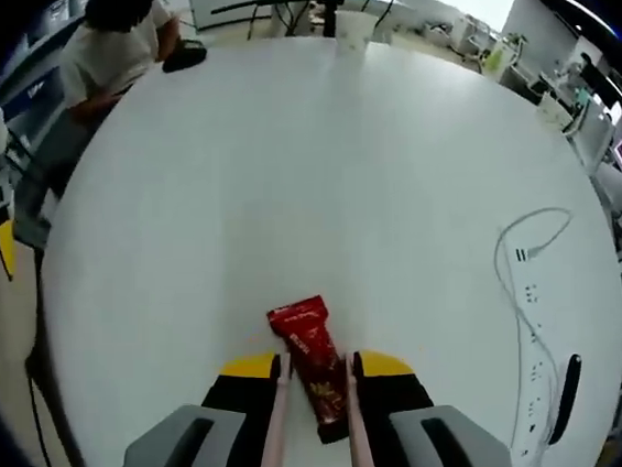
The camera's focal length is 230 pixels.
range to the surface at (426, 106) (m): 0.26
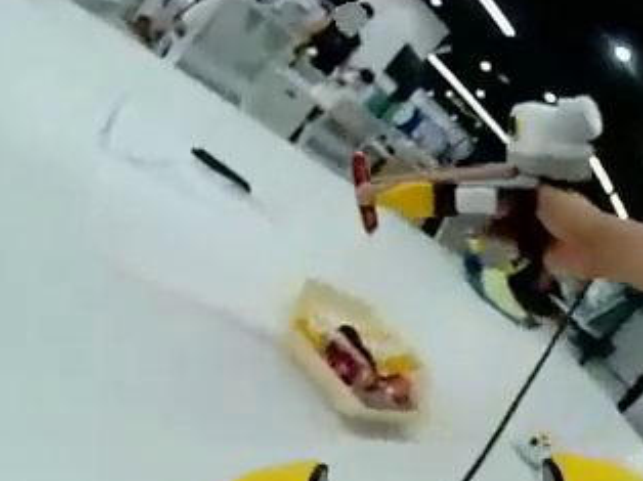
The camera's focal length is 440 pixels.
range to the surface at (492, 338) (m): 1.00
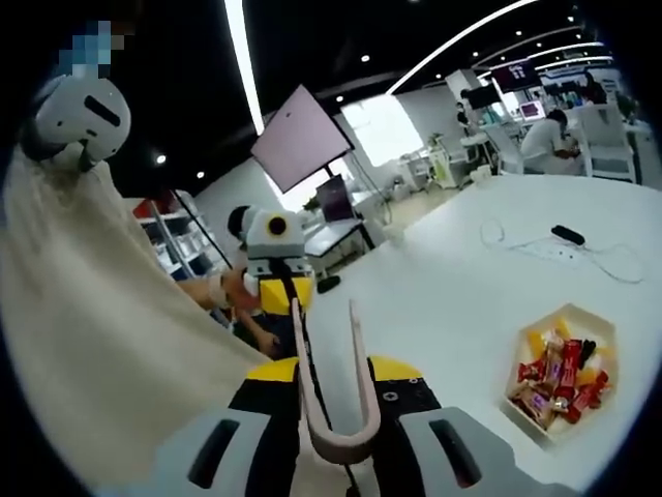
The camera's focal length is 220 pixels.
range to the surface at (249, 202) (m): 4.34
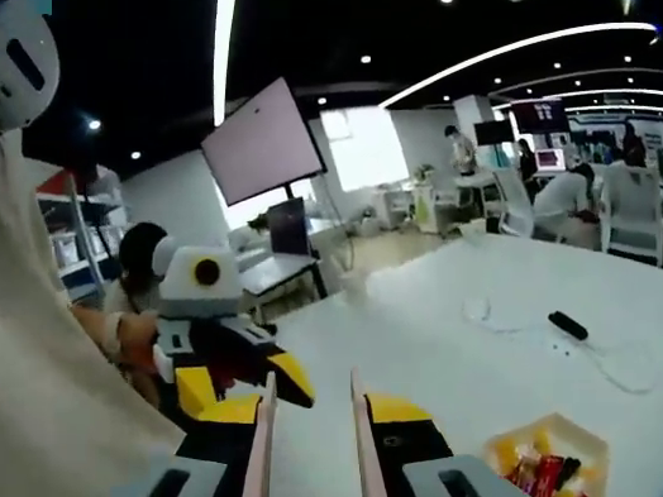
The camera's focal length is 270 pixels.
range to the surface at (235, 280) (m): 0.23
